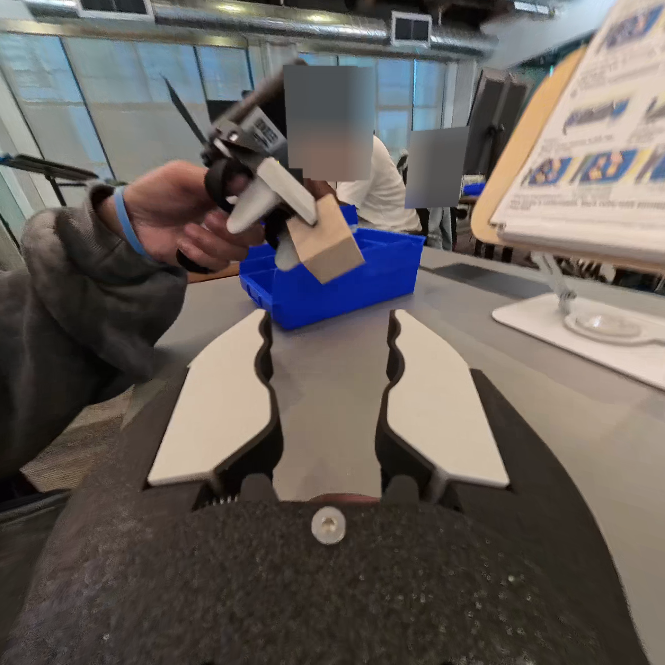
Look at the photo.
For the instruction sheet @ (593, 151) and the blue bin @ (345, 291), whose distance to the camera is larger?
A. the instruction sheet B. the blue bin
B.
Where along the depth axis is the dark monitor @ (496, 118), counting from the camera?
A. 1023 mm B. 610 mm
A.
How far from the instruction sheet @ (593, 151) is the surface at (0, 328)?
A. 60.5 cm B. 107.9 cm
A.
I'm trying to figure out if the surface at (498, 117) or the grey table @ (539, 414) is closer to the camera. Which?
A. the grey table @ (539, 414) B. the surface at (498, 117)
A.
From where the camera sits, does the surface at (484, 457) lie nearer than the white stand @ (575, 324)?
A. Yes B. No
A.
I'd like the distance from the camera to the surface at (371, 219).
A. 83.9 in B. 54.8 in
B.
